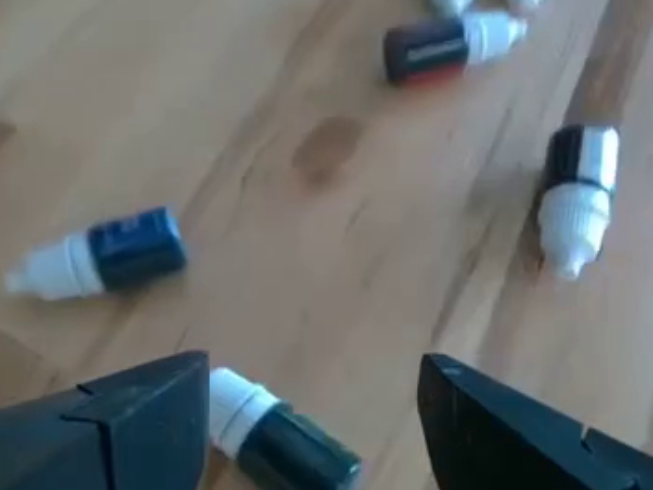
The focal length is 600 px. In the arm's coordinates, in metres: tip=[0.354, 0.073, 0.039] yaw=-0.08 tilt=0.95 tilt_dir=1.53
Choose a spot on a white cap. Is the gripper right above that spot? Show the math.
White cap: at (238, 407)
Going straight down, the gripper lands at: (320, 436)
Error right in the image ≈ -0.020 m
Error up in the image ≈ 0.006 m
Image right, in the arm's axes = (cos(yaw), sin(yaw)) = (cos(-0.08), sin(-0.08)) = (0.997, -0.080)
Image up, in the arm's axes = (-sin(yaw), cos(yaw)) = (0.080, 0.997)
Move = error right · image right + error up · image up = -0.020 · (0.997, -0.080) + 0.006 · (0.080, 0.997) = (-0.019, 0.008) m
New position = tip + move = (0.354, 0.073) + (-0.019, 0.008) = (0.335, 0.081) m
Length of the move = √((-0.019)² + 0.008²) = 0.021 m
Lined up (within 0.02 m)? 0.021 ≥ 0.02, so no
